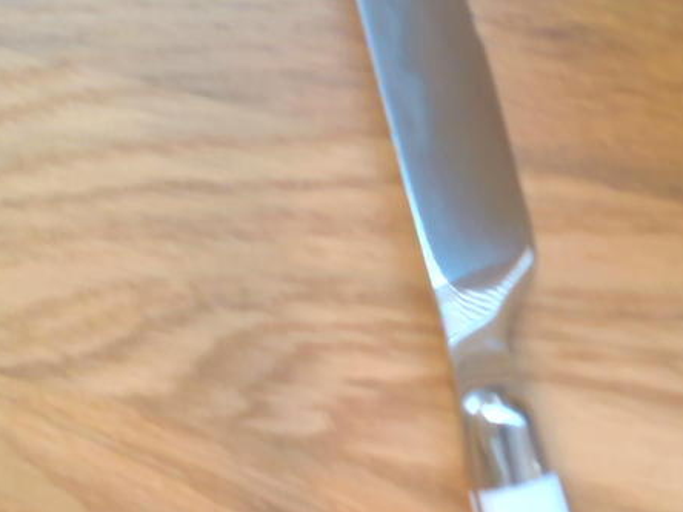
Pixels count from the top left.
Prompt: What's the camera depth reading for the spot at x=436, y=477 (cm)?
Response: approximately 14.9 cm

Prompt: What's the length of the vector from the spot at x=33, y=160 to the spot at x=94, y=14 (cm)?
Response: approximately 2.5 cm

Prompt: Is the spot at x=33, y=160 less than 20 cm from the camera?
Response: yep

